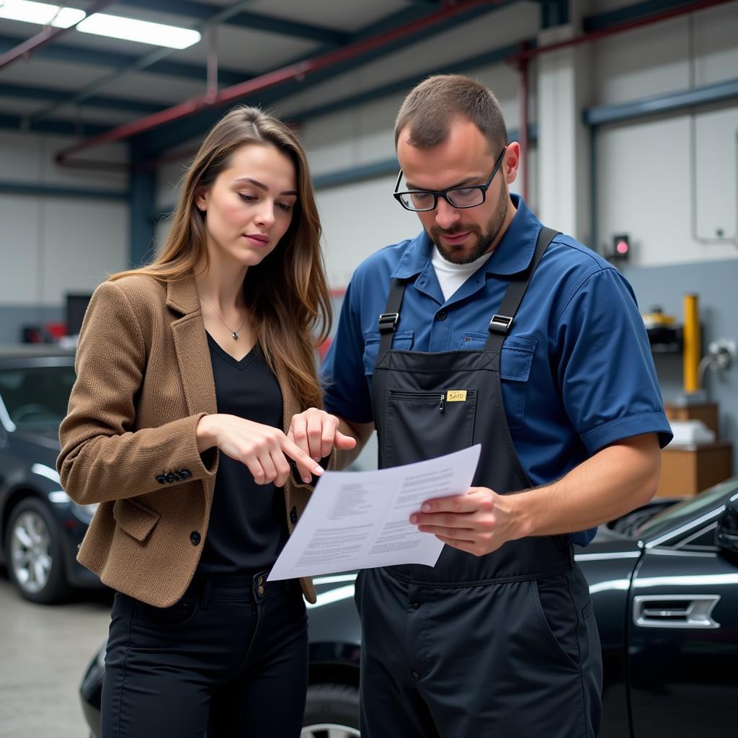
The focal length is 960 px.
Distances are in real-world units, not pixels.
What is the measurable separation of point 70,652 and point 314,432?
131 inches

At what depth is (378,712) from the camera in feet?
5.63

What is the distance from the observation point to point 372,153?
1037 cm

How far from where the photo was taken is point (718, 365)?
6.97 m

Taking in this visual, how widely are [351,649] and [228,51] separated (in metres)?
9.35

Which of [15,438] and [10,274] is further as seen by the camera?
[10,274]

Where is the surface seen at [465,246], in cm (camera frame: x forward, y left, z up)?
(166, -17, 21)

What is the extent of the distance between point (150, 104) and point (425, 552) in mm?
12696

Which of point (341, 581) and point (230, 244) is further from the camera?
point (341, 581)

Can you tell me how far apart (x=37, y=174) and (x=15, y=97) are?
195 cm

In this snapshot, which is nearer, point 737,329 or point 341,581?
point 341,581

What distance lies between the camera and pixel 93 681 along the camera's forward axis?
8.00 ft

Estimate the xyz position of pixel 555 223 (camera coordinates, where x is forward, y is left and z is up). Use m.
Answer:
(7.99, -1.55, 1.21)

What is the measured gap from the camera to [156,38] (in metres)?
9.26

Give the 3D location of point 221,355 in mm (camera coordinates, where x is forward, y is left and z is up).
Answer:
(1727, 265, 24)

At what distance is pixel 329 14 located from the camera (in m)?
9.50

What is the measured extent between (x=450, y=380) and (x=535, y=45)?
7.37 m

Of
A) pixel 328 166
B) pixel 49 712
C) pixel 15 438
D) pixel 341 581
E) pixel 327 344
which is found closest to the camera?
pixel 341 581

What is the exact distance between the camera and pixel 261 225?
5.72ft

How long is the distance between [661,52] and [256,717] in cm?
699

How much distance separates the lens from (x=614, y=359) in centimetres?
152

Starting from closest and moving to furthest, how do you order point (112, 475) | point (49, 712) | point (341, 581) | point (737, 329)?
point (112, 475), point (341, 581), point (49, 712), point (737, 329)

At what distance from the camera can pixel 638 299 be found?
7527 millimetres
